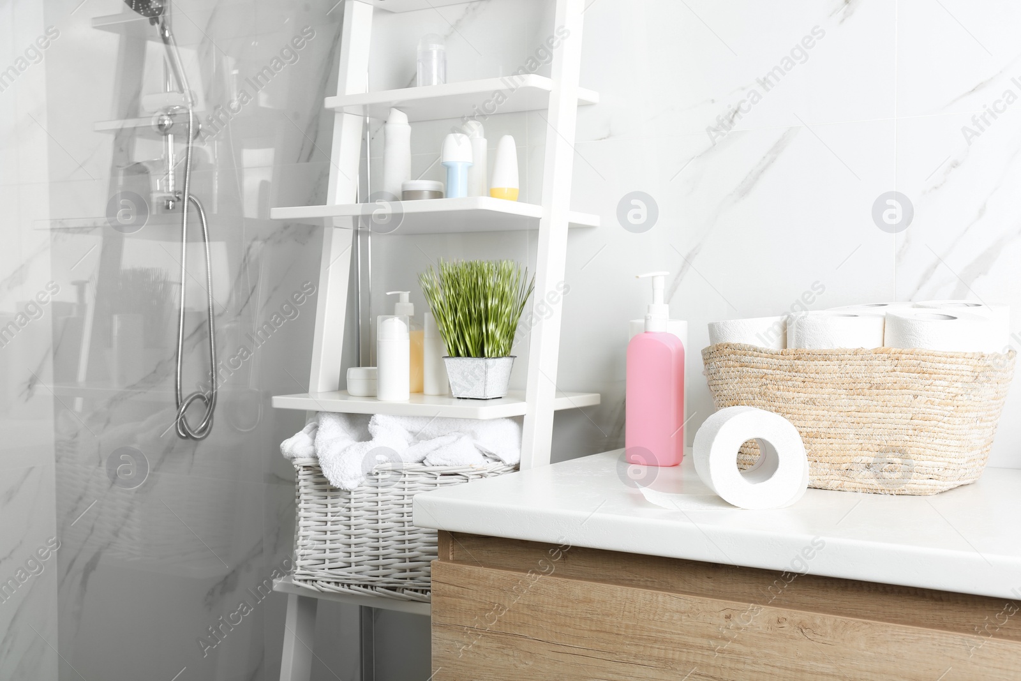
Prompt: For my lab report, what is the width of the pink soap dispenser bottle at x=655, y=388? Answer in a sentence.
Response: Side to side, the width of the pink soap dispenser bottle at x=655, y=388 is about 0.07 m.

Prompt: Please, the length of the pink soap dispenser bottle at x=655, y=388? Answer in a sentence.
Response: Along its longest axis, the pink soap dispenser bottle at x=655, y=388 measures 0.23 m.

Prompt: Tell me the width of the toilet paper roll at x=766, y=471 in the real world. Answer in a sentence.
Response: The width of the toilet paper roll at x=766, y=471 is 0.10 m.

Prompt: Along the viewing direction, how far away is the pink soap dispenser bottle at x=655, y=388? Answer in a sentence.
Response: The distance from the camera to the pink soap dispenser bottle at x=655, y=388 is 1.58 m.

